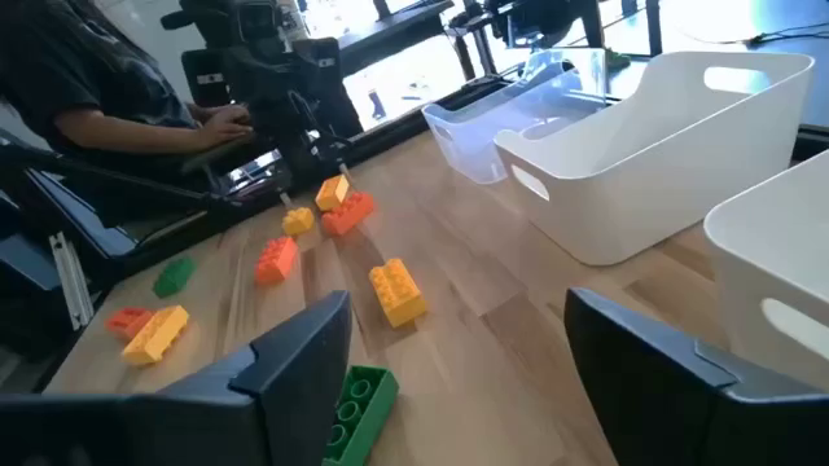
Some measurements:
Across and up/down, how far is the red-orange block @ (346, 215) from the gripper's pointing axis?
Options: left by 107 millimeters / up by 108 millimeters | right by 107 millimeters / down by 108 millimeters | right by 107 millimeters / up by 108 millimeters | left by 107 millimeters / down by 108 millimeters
left by 107 millimeters / down by 108 millimeters

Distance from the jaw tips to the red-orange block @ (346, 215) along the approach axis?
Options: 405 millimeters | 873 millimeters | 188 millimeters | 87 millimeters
405 millimeters

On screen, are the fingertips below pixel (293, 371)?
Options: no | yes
no

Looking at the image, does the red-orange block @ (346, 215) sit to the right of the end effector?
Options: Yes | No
No

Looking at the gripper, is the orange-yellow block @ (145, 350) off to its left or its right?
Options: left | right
left

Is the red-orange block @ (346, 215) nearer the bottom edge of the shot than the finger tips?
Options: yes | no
no

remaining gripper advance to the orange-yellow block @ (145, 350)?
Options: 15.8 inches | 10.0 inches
10.0 inches

